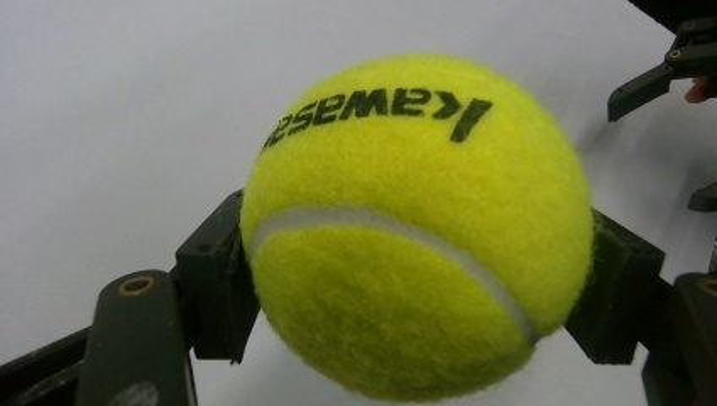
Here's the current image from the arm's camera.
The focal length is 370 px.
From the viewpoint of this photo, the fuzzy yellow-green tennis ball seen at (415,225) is 5.1 centimetres away.
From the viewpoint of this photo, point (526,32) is 32.1 centimetres away.
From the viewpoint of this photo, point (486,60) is 29.6 centimetres away.
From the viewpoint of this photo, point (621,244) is 7.3 centimetres away.
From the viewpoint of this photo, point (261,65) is 24.4 centimetres away.
